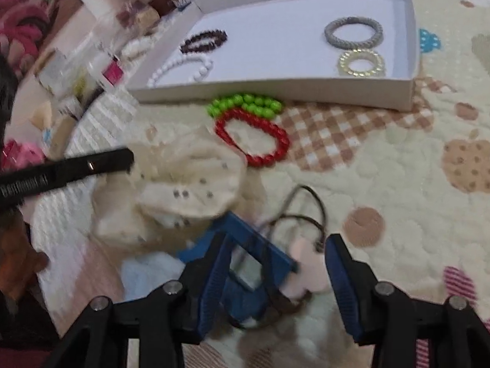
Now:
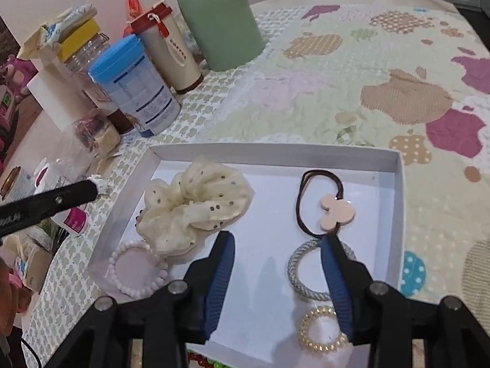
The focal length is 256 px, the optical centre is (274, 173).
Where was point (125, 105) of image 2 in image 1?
out of view
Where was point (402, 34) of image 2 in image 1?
out of view
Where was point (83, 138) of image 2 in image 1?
[123, 18]
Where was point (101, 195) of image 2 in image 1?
[140, 55]
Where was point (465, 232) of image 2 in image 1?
[466, 27]
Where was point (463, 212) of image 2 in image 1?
[462, 18]
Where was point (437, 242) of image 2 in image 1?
[444, 28]
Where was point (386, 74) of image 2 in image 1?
out of view
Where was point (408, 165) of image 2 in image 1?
out of view
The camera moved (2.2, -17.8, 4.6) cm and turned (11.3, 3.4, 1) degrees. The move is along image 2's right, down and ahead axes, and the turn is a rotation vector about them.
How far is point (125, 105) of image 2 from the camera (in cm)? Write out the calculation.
Same point in image 1: out of view, so can't triangulate
Estimated depth ≈ 37.1 cm
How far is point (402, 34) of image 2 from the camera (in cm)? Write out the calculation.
Same point in image 1: out of view, so can't triangulate
Estimated depth ≈ 39.5 cm
